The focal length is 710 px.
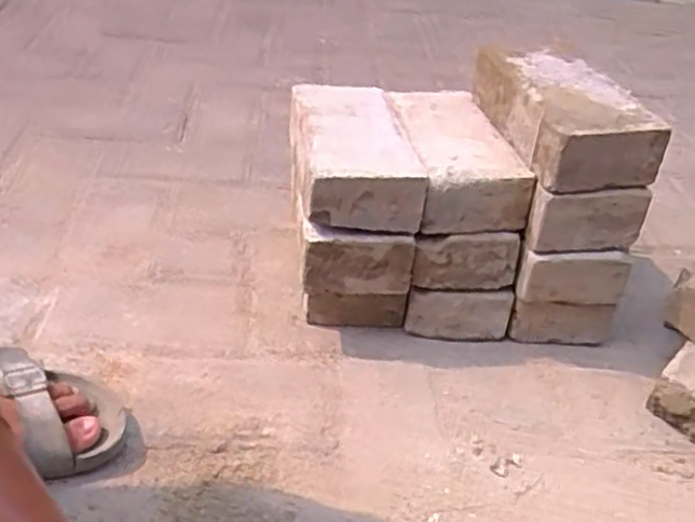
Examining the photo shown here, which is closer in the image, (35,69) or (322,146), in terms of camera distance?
(322,146)

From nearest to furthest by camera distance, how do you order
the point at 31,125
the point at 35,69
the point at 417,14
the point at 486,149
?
the point at 486,149
the point at 31,125
the point at 35,69
the point at 417,14

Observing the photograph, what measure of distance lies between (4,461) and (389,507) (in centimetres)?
34.6

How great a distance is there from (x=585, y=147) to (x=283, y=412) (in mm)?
355

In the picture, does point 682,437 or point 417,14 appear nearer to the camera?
point 682,437

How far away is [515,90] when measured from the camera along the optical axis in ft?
2.212

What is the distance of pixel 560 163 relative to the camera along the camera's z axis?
0.619m

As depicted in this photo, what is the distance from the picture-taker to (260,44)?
129.8 cm

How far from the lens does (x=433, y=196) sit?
649 millimetres

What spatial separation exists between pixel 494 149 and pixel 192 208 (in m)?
0.399

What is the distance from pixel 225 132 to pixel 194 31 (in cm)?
42.8

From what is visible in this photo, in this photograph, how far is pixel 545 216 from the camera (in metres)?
0.648

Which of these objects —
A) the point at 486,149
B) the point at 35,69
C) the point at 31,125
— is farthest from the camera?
the point at 35,69

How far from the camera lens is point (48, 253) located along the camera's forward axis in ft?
2.638

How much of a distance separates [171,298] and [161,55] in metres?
0.690

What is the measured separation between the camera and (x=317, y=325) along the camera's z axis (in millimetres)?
742

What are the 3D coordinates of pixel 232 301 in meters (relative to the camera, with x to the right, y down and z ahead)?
(-0.124, 0.044, 0.767)

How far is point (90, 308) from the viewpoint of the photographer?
2.397ft

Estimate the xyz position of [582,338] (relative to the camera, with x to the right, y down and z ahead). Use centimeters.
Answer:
(24.4, 8.0, 73.9)

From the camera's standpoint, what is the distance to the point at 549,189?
0.637 m

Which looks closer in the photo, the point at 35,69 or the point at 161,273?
the point at 161,273

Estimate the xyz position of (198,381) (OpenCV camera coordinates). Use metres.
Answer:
(-0.141, 0.113, 0.670)

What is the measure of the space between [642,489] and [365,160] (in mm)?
380
